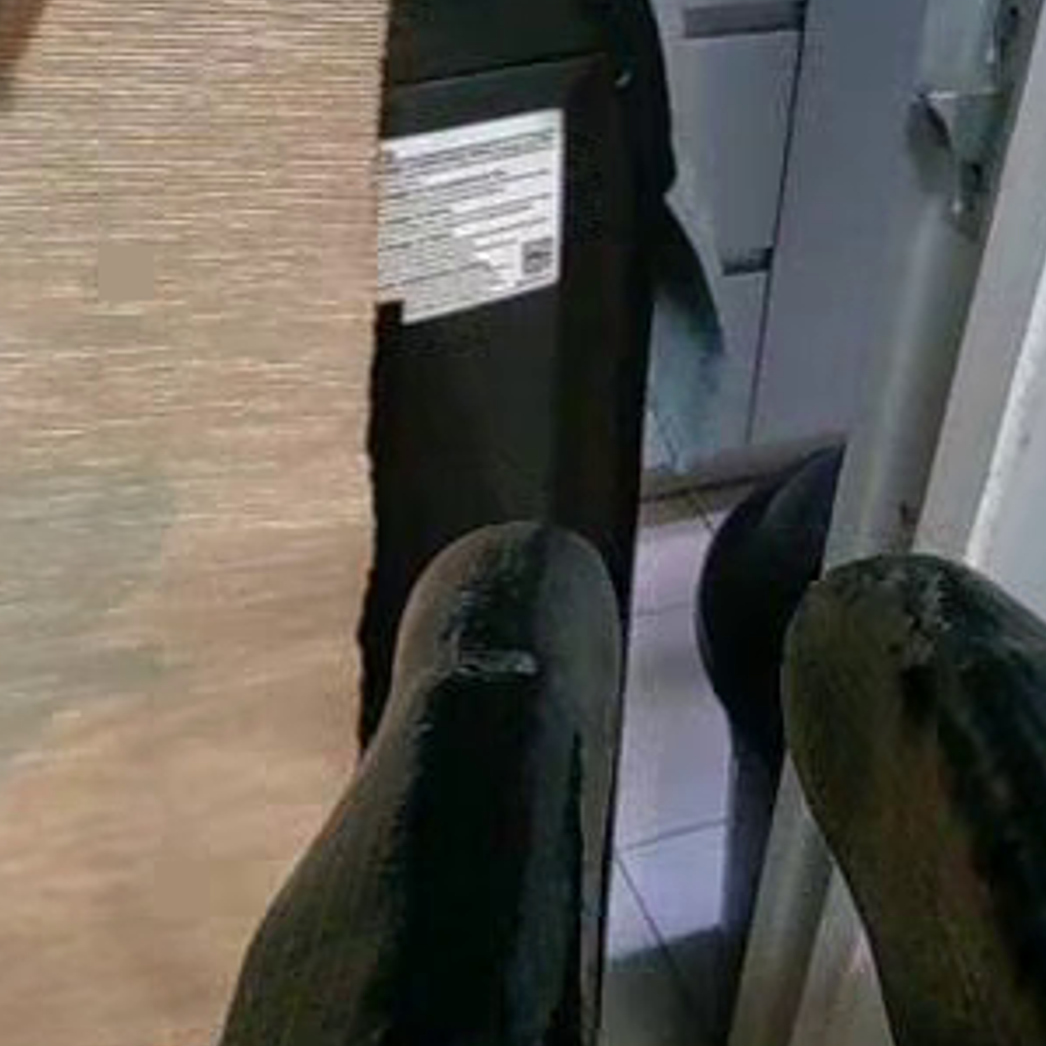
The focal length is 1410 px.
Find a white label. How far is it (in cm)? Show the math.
Location: (474, 194)
Opposite edges: (472, 127), (472, 306)
Apparent span = 306 - 127 = 179 px
Real span ≈ 4.7 cm
Distance = focal length * real span / apparent span = 1410 * 4.7 / 179 = 37.0 cm
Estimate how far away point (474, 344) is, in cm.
36.9
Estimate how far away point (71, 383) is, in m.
0.307
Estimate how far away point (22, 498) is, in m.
0.317
